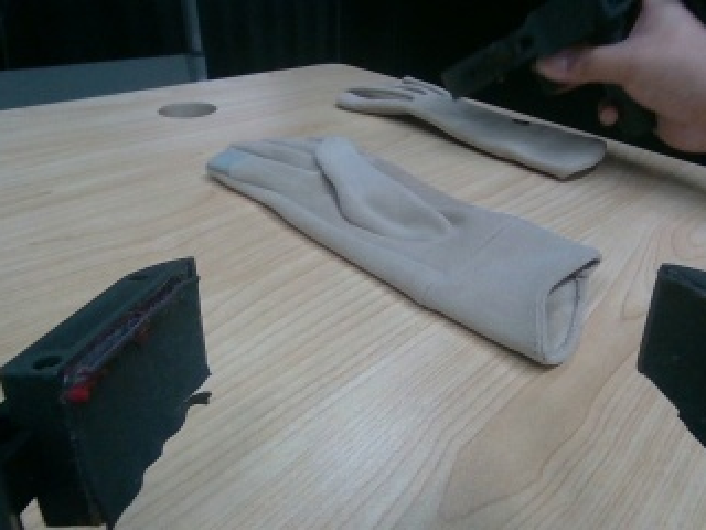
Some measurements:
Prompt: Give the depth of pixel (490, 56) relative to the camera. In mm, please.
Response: About 336 millimetres.

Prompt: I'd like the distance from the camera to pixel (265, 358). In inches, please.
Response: About 7.2 inches.

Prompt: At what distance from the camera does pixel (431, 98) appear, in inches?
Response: About 17.2 inches.

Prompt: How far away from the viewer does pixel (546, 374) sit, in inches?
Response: About 7.0 inches.

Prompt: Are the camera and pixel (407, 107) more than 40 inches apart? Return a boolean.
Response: False

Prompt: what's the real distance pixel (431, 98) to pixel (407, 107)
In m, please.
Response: About 0.033 metres.

